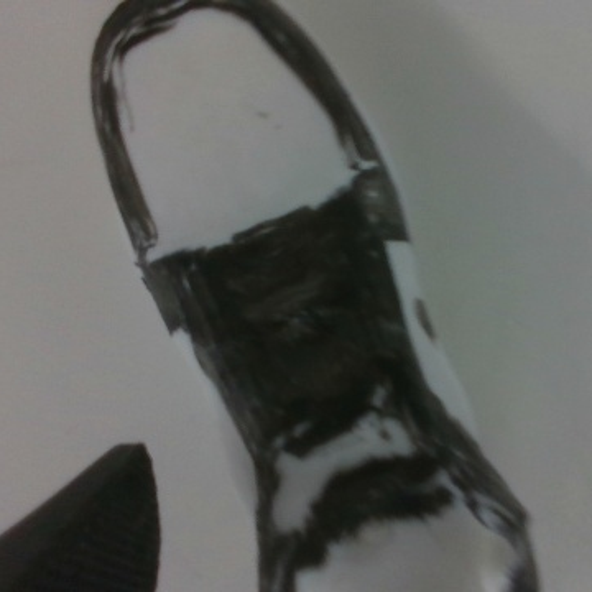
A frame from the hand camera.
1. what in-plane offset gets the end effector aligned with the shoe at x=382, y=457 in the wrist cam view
left by 2 mm; up by 6 mm
